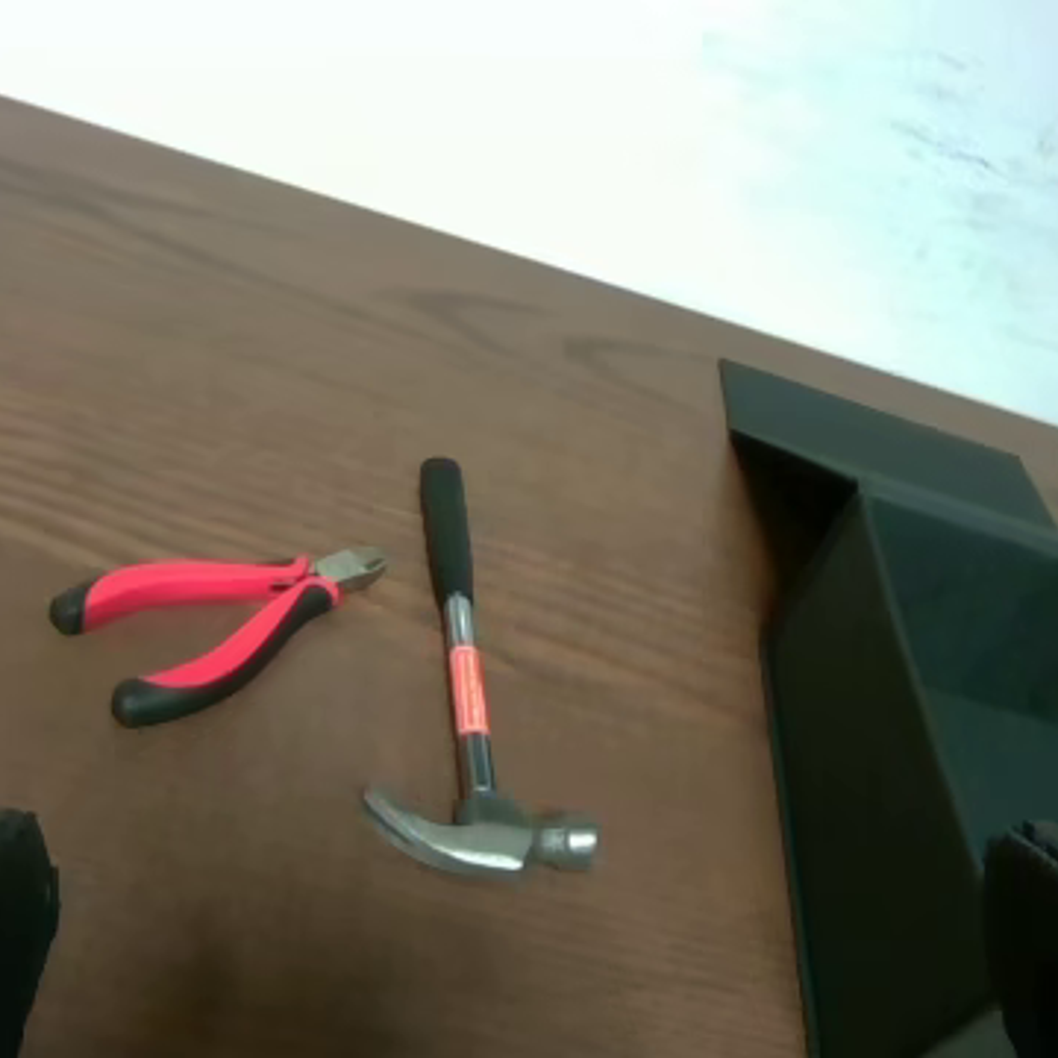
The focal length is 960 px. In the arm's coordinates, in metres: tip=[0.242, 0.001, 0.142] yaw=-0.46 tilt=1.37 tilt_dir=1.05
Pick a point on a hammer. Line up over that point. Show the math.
Hammer: at (498, 839)
Going straight down, the gripper lands: below the picture
Gap right in the picture ≈ 0.037 m
Gap up in the picture ≈ 0.102 m
Picture right, in the arm's axes = (cos(yaw), sin(yaw)) = (cos(-0.46), sin(-0.46)) = (0.896, -0.444)
Picture up, in the arm's axes = (-sin(yaw), cos(yaw)) = (0.444, 0.896)
Move = gap right × picture right + gap up × picture up = 0.037 × (0.896, -0.444) + 0.102 × (0.444, 0.896) = (0.078, 0.075) m
New position = tip + move = (0.242, 0.001) + (0.078, 0.075) = (0.320, 0.076) m
Length of the move = √(0.078² + 0.075²) = 0.108 m
Already lined up (within 0.02 m)? 0.108 ≥ 0.02, so no
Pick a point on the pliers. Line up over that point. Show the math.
Pliers: at (301, 583)
Going straight down, the gripper lands: below the picture
Gap right in the picture ≈ -0.033 m
Gap up in the picture ≈ 0.183 m
Picture right, in the arm's axes = (cos(yaw), sin(yaw)) = (cos(-0.46), sin(-0.46)) = (0.896, -0.444)
Picture up, in the arm's axes = (-sin(yaw), cos(yaw)) = (0.444, 0.896)
Move = gap right × picture right + gap up × picture up = -0.033 × (0.896, -0.444) + 0.183 × (0.444, 0.896) = (0.052, 0.179) m
New position = tip + move = (0.242, 0.001) + (0.052, 0.179) = (0.294, 0.180) m
Length of the move = √(0.052² + 0.179²) = 0.186 m
Already lined up (within 0.02 m)? 0.186 ≥ 0.02, so no
